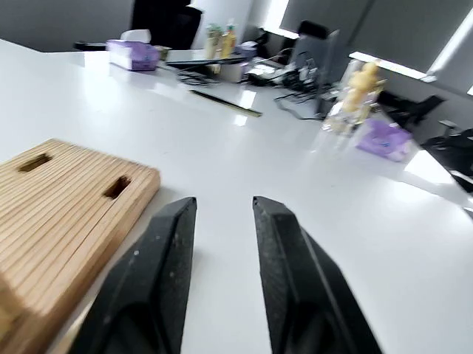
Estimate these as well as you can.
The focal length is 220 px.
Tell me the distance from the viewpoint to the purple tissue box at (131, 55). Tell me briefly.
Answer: That's 0.649 m.
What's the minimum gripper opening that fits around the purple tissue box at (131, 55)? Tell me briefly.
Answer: 0.084 m
